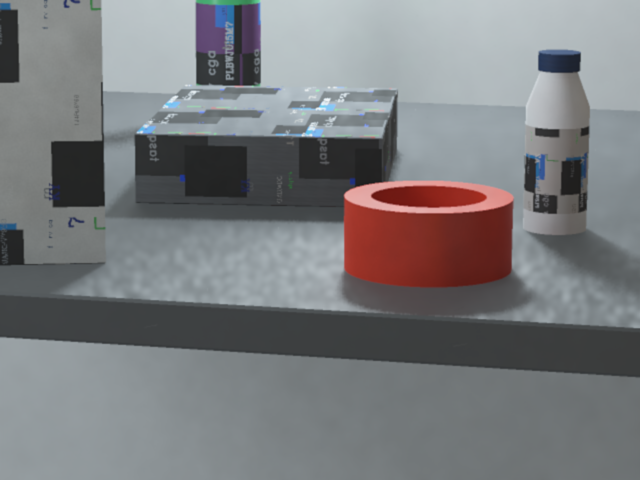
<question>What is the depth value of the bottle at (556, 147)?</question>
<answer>The depth is 1.48 metres.</answer>
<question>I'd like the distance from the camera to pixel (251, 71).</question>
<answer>It's 1.93 metres away.</answer>
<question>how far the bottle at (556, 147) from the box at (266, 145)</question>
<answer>Looks like 0.23 metres.</answer>
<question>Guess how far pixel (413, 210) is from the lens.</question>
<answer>I'd say 1.33 metres.</answer>
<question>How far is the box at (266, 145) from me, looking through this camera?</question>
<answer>1.58 metres or so.</answer>
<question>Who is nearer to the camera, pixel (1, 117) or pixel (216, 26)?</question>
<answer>Pixel (1, 117), I think.</answer>
